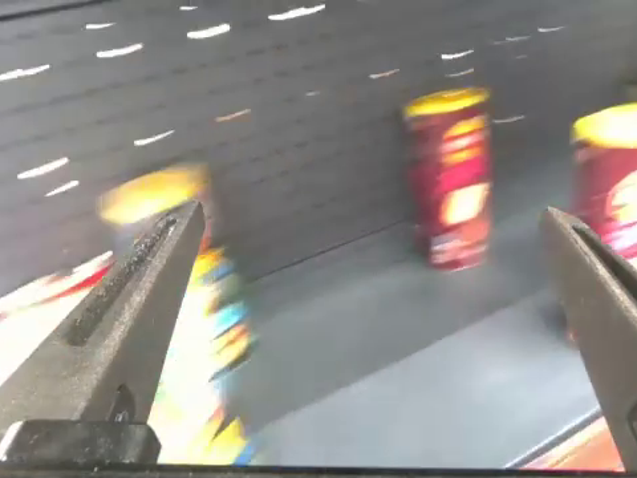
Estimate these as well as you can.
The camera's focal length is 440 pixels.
the maroon cans located at (450, 179)/the spot at (592, 323) farther from lens ... The maroon cans located at (450, 179).
real distance the spot at (581, 110) to the spot at (364, 276) ... 41 cm.
the spot at (37, 60) distance from viewpoint ... 35 cm.
